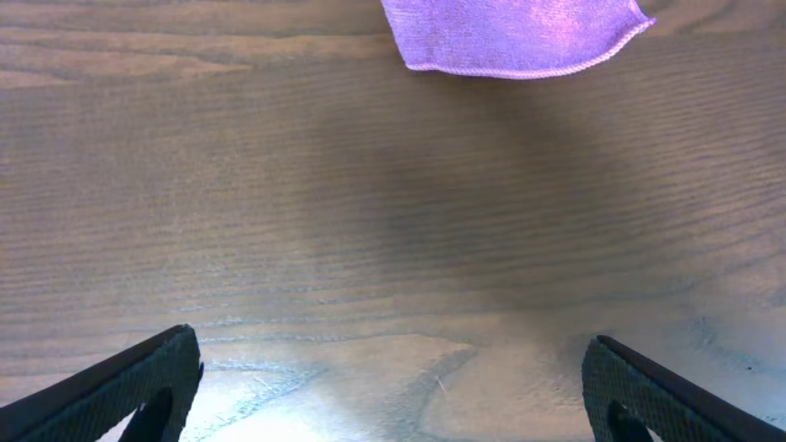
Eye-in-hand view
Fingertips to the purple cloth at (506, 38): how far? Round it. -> 0.21 m
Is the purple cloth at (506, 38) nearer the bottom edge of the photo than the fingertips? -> no
